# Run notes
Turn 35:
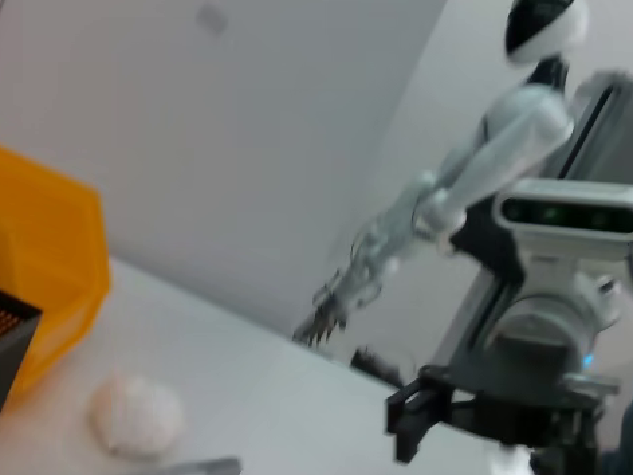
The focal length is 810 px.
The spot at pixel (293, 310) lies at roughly 0.84 m from the camera.
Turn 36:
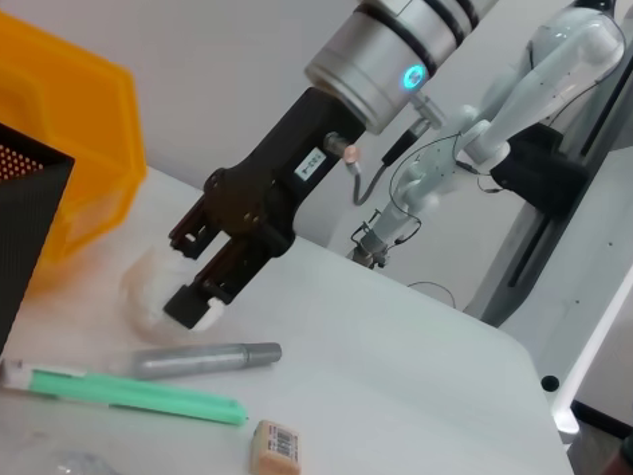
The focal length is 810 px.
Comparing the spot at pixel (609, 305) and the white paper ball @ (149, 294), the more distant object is the spot at pixel (609, 305).
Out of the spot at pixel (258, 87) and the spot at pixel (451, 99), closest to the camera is the spot at pixel (258, 87).
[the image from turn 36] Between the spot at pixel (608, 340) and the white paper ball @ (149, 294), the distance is 2.71 m.
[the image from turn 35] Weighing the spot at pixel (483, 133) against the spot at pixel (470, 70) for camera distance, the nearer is the spot at pixel (483, 133).
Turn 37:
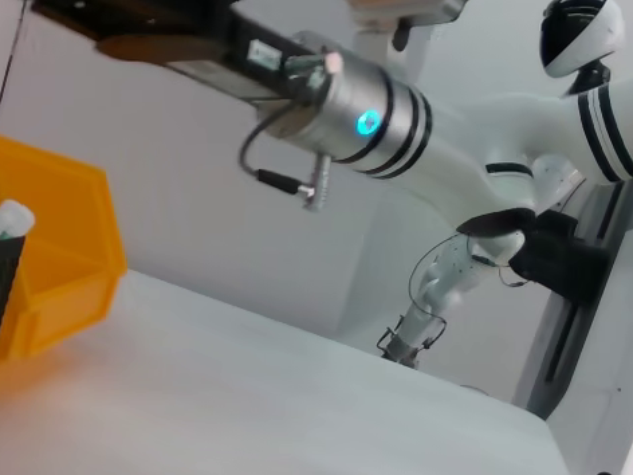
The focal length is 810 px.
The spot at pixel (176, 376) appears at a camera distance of 0.56 m.
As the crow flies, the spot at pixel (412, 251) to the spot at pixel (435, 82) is 0.51 m.
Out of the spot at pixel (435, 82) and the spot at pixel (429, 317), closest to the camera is the spot at pixel (429, 317).
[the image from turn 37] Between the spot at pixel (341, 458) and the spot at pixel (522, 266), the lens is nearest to the spot at pixel (341, 458).
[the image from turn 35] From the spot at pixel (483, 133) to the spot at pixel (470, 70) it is 0.50 m.
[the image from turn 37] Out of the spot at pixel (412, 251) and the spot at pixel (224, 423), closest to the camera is the spot at pixel (224, 423).
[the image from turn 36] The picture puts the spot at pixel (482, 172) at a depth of 1.85 m.
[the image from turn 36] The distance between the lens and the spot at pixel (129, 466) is 0.35 m.
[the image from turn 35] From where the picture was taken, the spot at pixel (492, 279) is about 2.06 m away.
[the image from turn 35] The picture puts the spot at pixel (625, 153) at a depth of 1.91 m.
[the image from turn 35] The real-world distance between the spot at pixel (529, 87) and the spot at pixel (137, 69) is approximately 1.40 m.
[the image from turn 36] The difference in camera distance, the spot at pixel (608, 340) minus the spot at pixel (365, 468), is 2.48 m.
